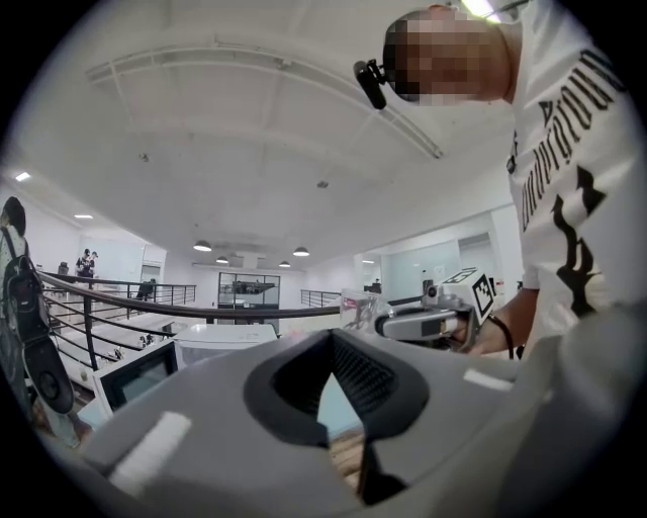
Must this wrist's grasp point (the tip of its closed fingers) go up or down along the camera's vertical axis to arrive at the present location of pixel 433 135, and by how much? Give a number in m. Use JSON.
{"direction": "up", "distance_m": 2.107}

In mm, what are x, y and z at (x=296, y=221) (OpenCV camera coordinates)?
(-993, -1301, 5163)

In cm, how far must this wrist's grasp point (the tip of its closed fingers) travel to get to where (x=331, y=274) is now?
564.8

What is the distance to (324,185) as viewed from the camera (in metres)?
2.603

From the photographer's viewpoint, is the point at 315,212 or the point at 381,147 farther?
the point at 315,212

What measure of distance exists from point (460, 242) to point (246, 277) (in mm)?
8013

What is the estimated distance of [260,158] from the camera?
2564mm

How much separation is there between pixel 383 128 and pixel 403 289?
4473 millimetres

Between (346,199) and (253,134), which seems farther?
(346,199)

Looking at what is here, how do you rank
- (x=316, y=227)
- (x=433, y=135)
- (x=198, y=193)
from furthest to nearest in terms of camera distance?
1. (x=316, y=227)
2. (x=198, y=193)
3. (x=433, y=135)

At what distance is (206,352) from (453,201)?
3.538 meters

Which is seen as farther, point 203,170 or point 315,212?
point 315,212

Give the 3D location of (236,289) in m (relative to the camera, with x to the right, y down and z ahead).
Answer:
(-3.921, 1.385, 6.081)

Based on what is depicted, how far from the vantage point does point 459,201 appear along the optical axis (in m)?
2.084

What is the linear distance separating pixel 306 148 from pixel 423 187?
2405mm

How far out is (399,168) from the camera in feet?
9.370

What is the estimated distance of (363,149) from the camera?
2.447 meters

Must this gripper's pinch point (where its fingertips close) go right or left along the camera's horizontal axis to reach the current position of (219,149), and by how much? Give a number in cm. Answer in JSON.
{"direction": "left", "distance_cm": 198.1}

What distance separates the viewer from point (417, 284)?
4347 millimetres

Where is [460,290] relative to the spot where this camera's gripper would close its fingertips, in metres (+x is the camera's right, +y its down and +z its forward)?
(0.205, -0.002, 0.081)

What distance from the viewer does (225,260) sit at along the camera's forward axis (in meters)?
6.181

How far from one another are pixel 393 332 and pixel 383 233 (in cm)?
366.3

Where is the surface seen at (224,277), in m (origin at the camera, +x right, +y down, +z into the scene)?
(-4.523, 0.872, 6.132)

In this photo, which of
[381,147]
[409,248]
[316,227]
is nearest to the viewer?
[381,147]

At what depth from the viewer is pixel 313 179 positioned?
3.311 m

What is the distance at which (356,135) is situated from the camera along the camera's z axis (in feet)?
7.029

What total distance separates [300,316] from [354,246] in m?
3.332
